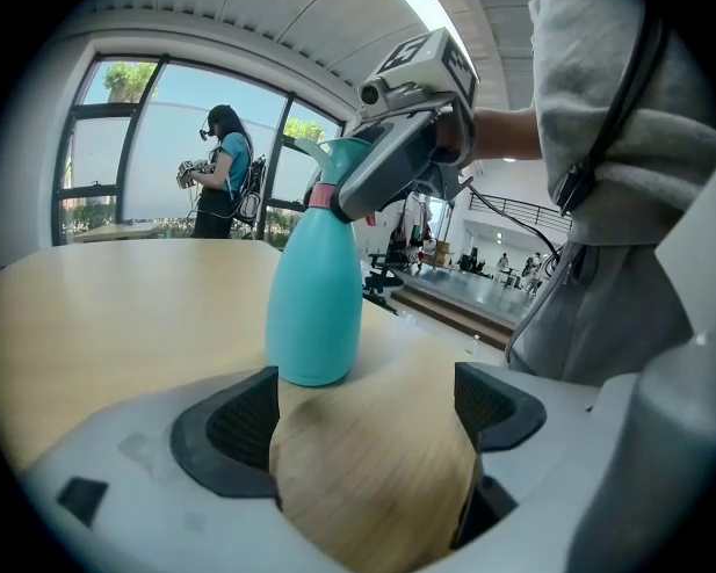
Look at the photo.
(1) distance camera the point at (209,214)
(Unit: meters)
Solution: 0.86
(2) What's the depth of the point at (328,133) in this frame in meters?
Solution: 2.07
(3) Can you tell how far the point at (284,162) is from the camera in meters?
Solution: 1.88
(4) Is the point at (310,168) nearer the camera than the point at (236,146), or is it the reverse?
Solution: point at (236,146)
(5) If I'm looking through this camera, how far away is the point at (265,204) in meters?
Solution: 1.92
